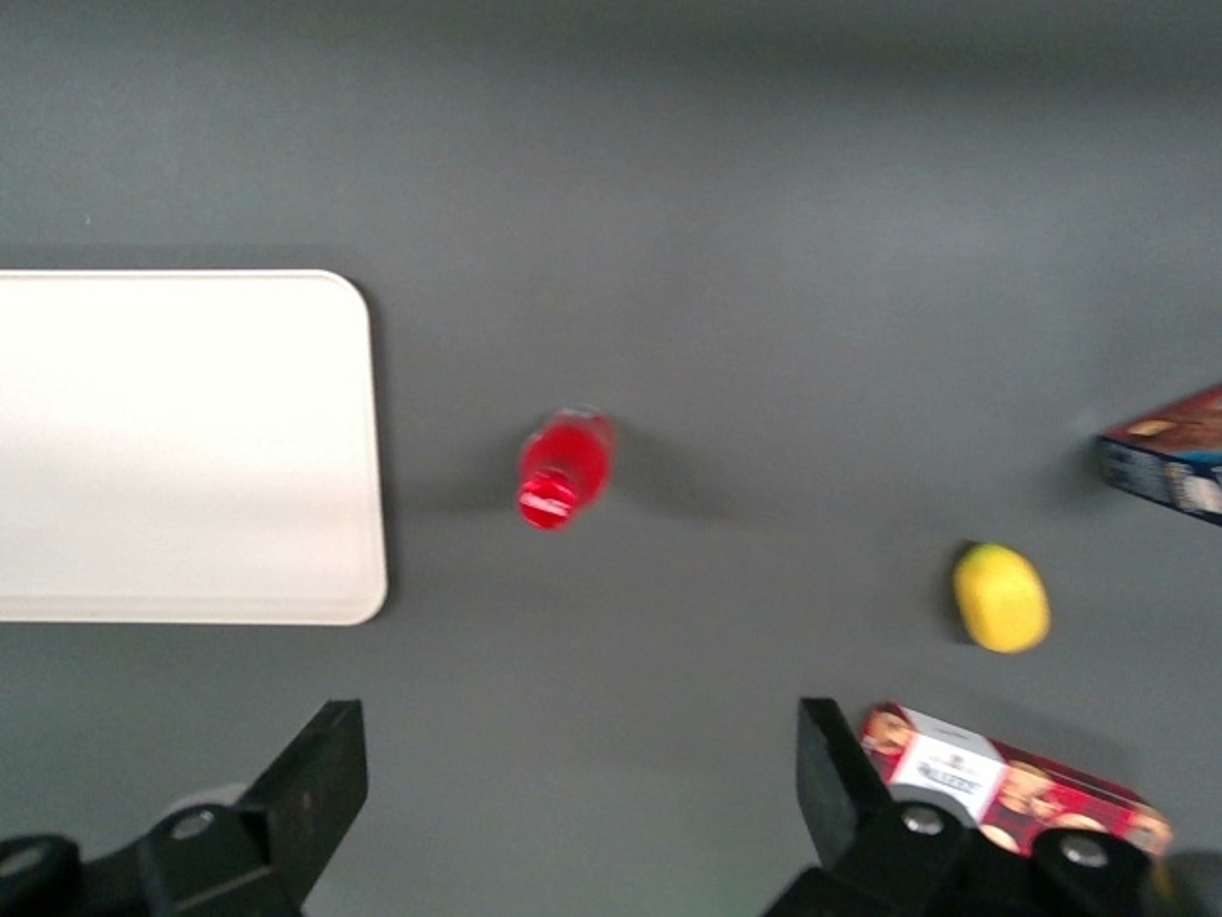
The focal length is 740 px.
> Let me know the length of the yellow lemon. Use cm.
7.9
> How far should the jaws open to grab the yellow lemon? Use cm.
5.7
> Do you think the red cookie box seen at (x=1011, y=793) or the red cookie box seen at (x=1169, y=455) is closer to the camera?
red cookie box seen at (x=1169, y=455)
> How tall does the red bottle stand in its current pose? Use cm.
17.4
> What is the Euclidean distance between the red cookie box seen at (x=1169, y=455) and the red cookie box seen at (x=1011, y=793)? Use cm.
27.2
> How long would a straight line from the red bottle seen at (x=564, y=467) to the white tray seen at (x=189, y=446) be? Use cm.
32.7
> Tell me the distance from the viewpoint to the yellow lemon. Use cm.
51.3
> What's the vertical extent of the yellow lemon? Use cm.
5.3
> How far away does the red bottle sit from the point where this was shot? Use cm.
39.4
